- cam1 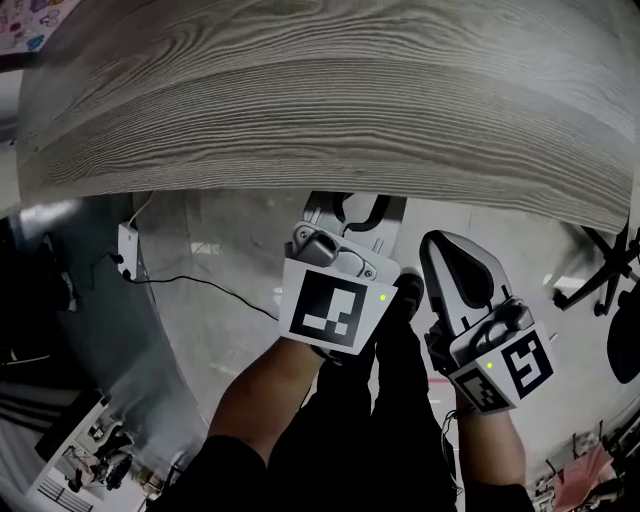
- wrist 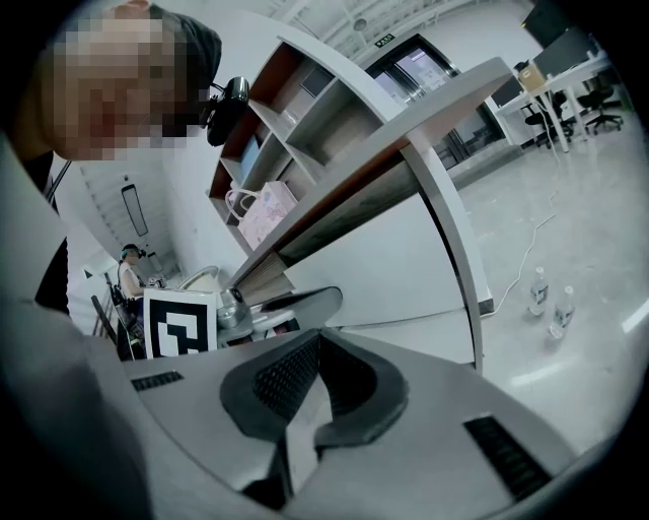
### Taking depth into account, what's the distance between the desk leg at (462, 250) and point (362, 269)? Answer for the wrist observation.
9.6 centimeters

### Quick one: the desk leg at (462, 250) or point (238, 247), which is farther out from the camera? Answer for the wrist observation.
point (238, 247)

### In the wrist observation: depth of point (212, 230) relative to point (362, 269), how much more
107.8 centimeters

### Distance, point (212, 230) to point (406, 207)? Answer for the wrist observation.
158.4 centimeters

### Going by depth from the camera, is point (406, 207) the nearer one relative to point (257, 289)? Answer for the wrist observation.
yes

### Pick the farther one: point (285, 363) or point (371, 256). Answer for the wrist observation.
point (371, 256)

